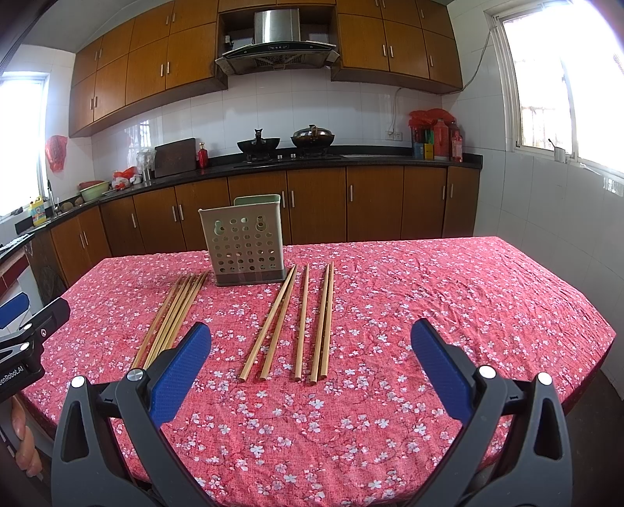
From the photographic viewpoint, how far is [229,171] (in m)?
1.407

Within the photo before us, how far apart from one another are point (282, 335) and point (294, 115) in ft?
6.477

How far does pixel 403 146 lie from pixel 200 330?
7.660 ft

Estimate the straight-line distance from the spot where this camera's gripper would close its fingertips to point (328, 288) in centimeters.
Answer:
26.6

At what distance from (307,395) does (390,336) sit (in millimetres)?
132

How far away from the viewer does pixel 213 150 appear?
1836mm

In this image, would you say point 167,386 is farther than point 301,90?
No

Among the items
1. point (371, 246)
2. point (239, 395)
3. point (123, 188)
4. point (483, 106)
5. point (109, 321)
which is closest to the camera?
point (239, 395)

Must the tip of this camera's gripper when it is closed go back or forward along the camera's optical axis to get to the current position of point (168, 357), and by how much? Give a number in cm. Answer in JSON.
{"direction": "back", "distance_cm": 5.1}

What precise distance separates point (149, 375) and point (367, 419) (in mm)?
199

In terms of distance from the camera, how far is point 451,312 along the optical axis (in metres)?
0.313

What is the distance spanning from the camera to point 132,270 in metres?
0.474

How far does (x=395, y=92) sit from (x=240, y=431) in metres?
2.456

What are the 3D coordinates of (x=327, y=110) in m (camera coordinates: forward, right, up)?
(1.809, 0.139, 1.233)

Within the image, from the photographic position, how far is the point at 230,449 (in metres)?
0.154

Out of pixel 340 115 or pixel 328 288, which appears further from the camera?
pixel 340 115

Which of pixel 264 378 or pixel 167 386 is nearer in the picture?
pixel 167 386

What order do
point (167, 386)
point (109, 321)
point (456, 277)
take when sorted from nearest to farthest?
point (167, 386) < point (109, 321) < point (456, 277)

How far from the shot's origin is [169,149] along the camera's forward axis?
1.714m

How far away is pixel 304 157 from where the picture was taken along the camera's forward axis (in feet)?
5.162

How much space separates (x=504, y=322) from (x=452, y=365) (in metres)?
0.318

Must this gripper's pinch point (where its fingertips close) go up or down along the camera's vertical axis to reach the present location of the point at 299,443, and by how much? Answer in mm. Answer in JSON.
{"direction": "down", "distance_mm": 133}

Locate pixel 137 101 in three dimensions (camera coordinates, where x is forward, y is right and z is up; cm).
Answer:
(124.4, -138.5, 120.6)

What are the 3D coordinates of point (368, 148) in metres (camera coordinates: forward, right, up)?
(1.968, 0.510, 0.943)

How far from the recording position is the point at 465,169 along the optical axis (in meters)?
1.538

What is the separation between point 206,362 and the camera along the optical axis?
253mm

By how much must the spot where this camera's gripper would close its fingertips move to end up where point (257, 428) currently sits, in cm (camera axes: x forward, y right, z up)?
(4.9, -5.2, -12.8)
